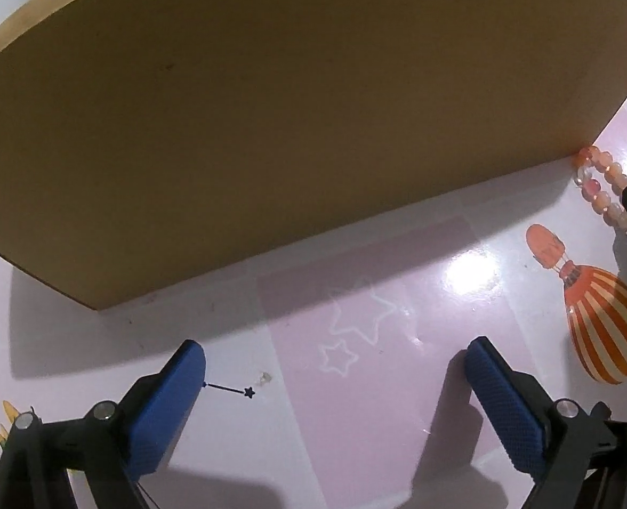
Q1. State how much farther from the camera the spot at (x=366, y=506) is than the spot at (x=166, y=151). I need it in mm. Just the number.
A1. 22

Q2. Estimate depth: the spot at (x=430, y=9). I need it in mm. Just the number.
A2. 51

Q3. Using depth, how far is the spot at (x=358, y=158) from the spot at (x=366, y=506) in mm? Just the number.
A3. 118

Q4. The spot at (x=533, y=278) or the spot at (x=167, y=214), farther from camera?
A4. spot at (x=533, y=278)

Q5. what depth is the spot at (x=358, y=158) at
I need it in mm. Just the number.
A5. 95

